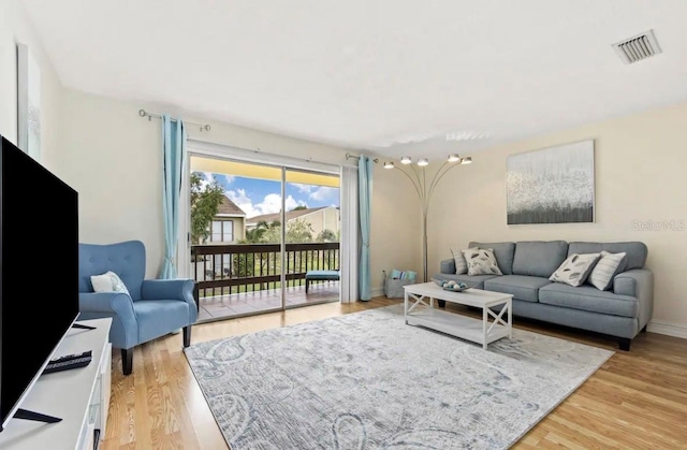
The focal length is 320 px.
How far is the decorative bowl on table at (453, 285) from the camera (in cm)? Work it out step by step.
Edges: (434, 282), (469, 287)
Physical span parallel to the image plane ~ 35.6 cm
Apparent span = sqrt((469 - 434)**2 + (287 - 282)**2) = 35 px
Depth = focal length * physical span / apparent span = 320 * 35.6 / 35 = 325.5 cm
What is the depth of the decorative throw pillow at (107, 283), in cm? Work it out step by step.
Edges: (90, 276), (129, 294)
Physical span parallel to the image plane ~ 34.2 cm
Apparent span = sqrt((129 - 90)**2 + (294 - 276)**2) = 43 px
Depth = focal length * physical span / apparent span = 320 * 34.2 / 43 = 254.5 cm
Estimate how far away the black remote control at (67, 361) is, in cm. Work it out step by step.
Edges: (45, 368), (92, 357)
Physical span parallel to the image plane ~ 19.7 cm
Apparent span = sqrt((92 - 45)**2 + (368 - 357)**2) = 48 px
Depth = focal length * physical span / apparent span = 320 * 19.7 / 48 = 131.3 cm
